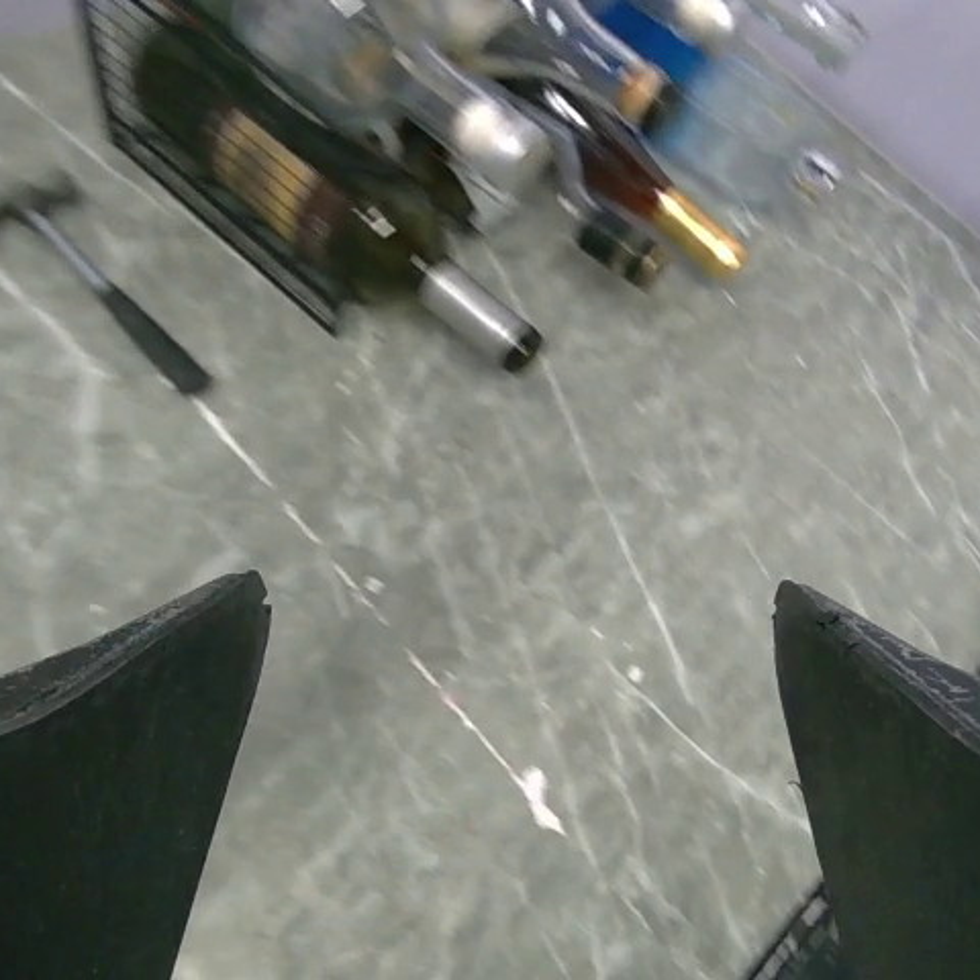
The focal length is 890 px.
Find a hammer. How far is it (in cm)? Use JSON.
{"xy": [29, 203], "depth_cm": 49.3}
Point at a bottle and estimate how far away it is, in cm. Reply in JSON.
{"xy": [372, 243], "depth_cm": 47.7}
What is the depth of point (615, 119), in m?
0.591
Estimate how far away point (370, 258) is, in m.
0.480
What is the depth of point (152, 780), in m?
0.108
